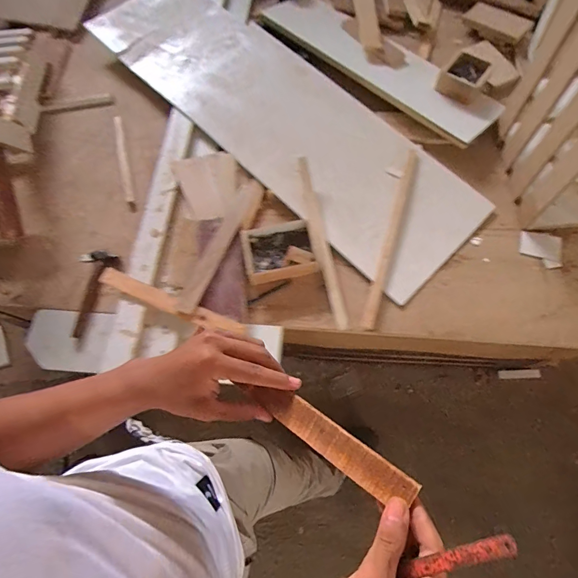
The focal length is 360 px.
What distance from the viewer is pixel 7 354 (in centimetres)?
161.8

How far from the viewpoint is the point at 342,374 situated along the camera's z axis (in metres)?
1.388

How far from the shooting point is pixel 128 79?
0.995 m

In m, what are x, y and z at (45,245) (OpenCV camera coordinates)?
(-0.545, -0.094, 0.869)

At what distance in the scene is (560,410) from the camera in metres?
1.256

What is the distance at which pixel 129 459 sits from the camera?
0.485 m

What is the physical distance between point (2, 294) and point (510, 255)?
1061mm

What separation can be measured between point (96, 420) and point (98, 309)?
0.449 meters

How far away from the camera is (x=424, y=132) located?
0.842 metres

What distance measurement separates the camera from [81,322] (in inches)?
29.34

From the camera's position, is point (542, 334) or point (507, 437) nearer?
point (542, 334)

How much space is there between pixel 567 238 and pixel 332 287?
510 mm

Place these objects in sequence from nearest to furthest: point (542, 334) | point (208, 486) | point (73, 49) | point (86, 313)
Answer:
point (208, 486)
point (542, 334)
point (86, 313)
point (73, 49)

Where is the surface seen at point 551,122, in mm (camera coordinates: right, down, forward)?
(481, -303, 634)

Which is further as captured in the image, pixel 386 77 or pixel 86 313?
pixel 386 77

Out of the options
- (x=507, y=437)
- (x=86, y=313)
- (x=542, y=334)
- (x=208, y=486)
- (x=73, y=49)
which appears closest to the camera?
(x=208, y=486)

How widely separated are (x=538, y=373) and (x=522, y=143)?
97.3 cm

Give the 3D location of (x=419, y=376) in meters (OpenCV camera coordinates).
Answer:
(0.511, 0.342, 1.340)

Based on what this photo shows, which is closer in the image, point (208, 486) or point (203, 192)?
point (208, 486)

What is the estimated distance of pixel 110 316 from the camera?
743 millimetres

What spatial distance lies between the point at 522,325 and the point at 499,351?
63.6 centimetres

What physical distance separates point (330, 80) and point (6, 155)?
2.563ft

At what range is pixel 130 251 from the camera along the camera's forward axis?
2.645 ft
